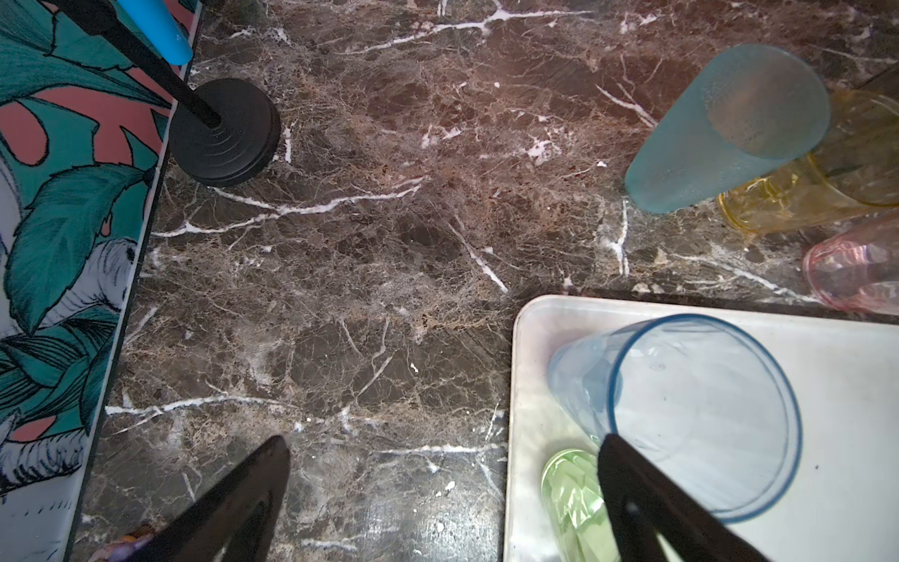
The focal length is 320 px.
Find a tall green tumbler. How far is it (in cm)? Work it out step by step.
Position in the image: (750, 115)
Opposite edges: (695, 78), (747, 181)
Apparent size = √((747 − 695)² + (181 − 78)²) = 115 px
Physical size ≈ 7.4 cm
Depth = focal length × physical size ÷ apparent size = 320 × 7.4 ÷ 115 = 20.6 cm
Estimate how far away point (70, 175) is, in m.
0.303
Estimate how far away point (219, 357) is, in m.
0.298
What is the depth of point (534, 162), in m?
0.321
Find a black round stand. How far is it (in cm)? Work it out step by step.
Position in the image: (223, 155)
Opposite edges: (183, 169), (266, 95)
Apparent size = √((266 − 183)² + (169 − 95)²) = 111 px
Physical size ≈ 11.0 cm
Depth = focal length × physical size ÷ apparent size = 320 × 11.0 ÷ 111 = 31.7 cm
